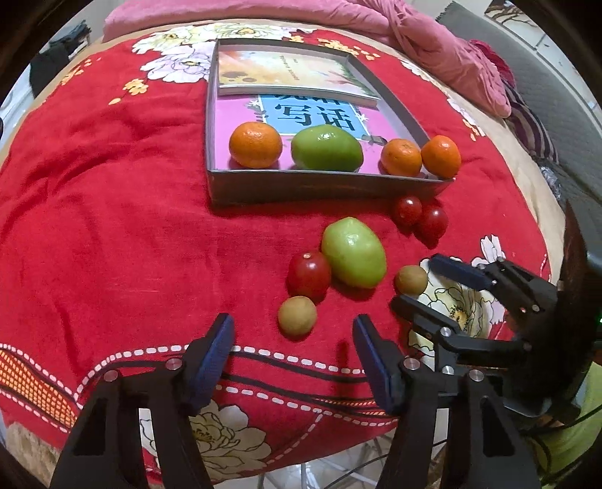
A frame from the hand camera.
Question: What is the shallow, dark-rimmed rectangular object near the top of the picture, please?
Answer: An open box or tray.

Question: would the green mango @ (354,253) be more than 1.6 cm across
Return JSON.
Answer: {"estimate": true}

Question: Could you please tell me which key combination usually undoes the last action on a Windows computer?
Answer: Ctrl+Z

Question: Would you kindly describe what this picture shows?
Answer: Black robotic grippers are positioned over a red floral cloth with green, red and brown round fruits on it, beside an open box holding more fruit.

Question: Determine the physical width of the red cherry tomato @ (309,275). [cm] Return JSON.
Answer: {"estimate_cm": 2.8}

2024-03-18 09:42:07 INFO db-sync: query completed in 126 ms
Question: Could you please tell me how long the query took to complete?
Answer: 126 ms

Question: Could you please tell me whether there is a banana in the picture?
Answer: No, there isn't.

